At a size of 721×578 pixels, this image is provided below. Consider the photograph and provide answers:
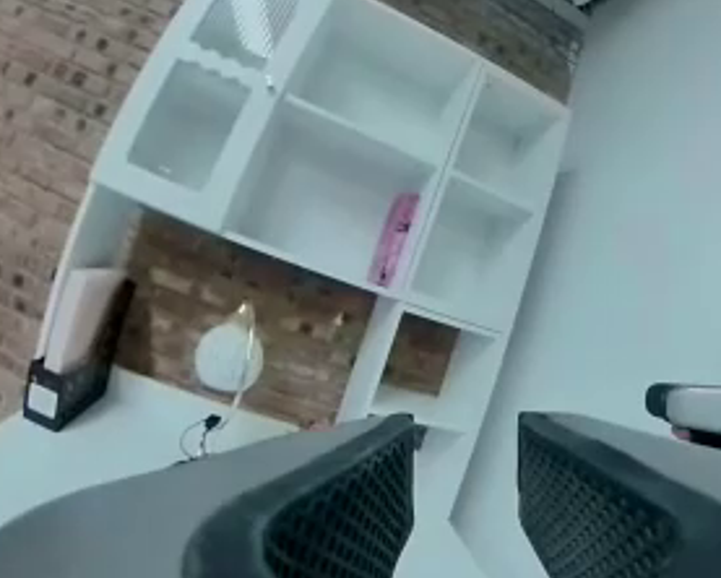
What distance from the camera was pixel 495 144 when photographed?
1.14 m

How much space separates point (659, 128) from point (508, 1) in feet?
2.72

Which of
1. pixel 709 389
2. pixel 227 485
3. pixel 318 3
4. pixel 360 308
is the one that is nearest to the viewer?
pixel 227 485

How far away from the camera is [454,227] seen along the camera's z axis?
1140mm

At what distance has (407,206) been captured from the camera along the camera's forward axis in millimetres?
944

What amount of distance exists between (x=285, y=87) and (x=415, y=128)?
0.45 m

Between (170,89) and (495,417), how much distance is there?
4.104ft

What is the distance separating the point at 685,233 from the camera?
2.304 ft

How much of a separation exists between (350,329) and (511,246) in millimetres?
533

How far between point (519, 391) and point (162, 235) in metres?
1.12

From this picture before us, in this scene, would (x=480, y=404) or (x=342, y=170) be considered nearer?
(x=480, y=404)

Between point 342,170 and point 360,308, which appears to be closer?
point 342,170

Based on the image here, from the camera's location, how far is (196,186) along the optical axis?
797 millimetres

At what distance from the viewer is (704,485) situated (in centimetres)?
5.5

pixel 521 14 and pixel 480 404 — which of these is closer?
pixel 480 404

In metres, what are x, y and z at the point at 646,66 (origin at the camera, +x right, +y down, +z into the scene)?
(0.892, -0.704, 0.902)

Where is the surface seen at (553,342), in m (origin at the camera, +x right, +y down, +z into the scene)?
(0.545, 0.170, 1.050)

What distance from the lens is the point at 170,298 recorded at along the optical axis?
1.11 metres

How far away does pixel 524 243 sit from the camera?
0.96 metres

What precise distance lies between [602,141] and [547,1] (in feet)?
2.43

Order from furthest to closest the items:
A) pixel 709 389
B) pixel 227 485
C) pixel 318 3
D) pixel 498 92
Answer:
pixel 498 92
pixel 318 3
pixel 709 389
pixel 227 485

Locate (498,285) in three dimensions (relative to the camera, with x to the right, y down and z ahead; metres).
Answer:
(0.368, -0.004, 1.020)

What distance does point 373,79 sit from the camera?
3.526ft
